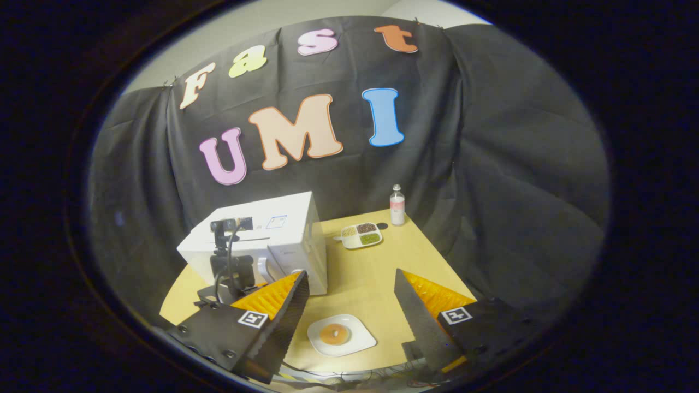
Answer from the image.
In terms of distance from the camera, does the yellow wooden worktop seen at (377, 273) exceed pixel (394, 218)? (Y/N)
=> N
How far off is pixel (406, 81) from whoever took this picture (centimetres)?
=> 58.5
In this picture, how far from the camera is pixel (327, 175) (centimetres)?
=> 75.6
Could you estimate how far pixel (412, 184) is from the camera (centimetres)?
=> 80.6
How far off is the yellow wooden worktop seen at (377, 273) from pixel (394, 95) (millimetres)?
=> 795
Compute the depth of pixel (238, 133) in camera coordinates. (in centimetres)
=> 62.1
